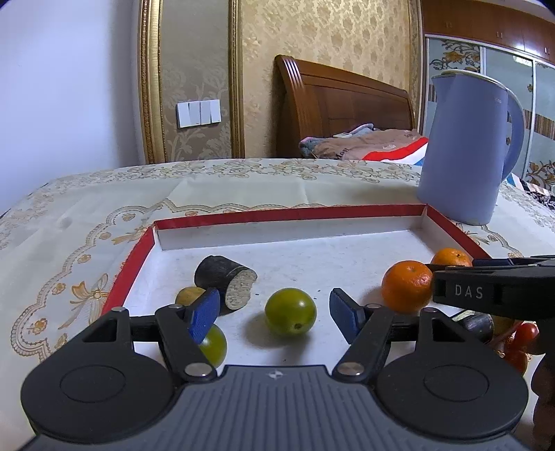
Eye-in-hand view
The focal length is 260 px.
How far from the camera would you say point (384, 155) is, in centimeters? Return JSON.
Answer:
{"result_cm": 104.8}
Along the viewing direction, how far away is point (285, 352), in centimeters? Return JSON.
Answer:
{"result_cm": 15.9}
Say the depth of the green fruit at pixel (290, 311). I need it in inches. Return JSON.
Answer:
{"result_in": 6.2}
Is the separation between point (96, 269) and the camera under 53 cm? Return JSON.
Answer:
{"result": true}
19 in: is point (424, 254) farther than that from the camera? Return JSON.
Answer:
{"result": false}
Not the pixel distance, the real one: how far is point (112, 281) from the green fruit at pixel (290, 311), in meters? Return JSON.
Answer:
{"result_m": 0.169}
